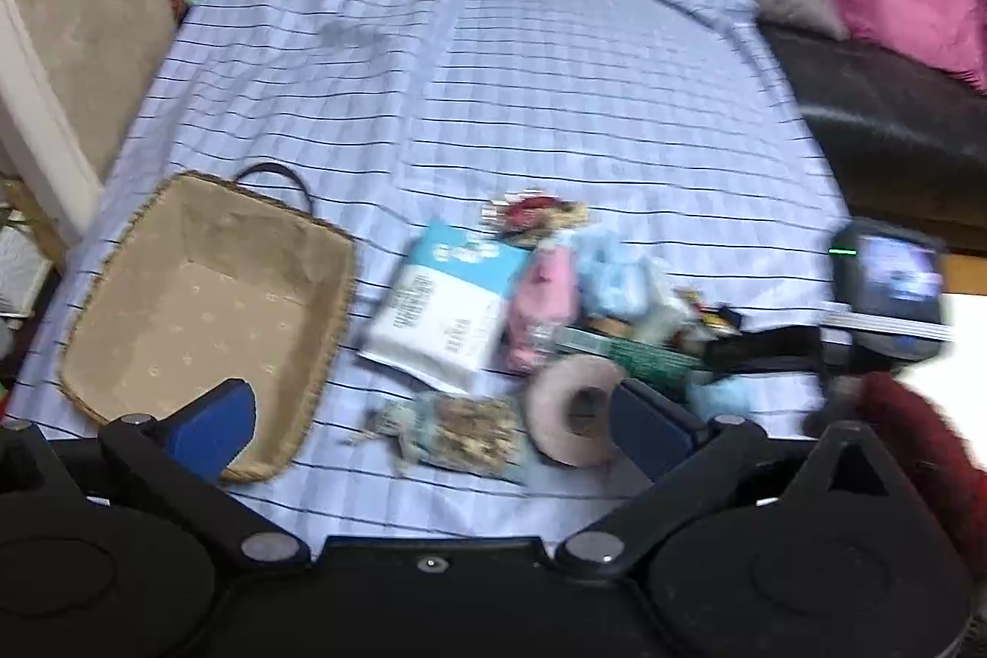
Suppose you tipped the photo onto its side so its top edge faced right. Which of the tape roll or the pink pouch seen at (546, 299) would sit nearer the right edge?
Answer: the pink pouch
If the image is covered over from the bottom upward, is the pink pouch hidden before the tape roll?
Answer: no
